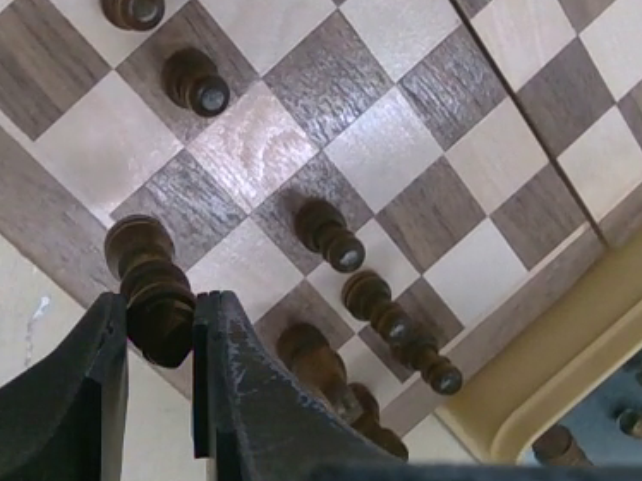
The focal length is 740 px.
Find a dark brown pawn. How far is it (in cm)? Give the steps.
Location: (194, 86)
Opposite edges: (174, 53), (215, 115)
Span in the image = √((215 - 174)² + (115 - 53)²) = 74 px
Real span ≈ 2.0 cm
Distance = focal length × real span / span in the image = 740 × 2.0 / 74 = 20.0 cm
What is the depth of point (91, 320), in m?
0.12
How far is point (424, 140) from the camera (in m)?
0.23
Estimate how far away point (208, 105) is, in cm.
20.6
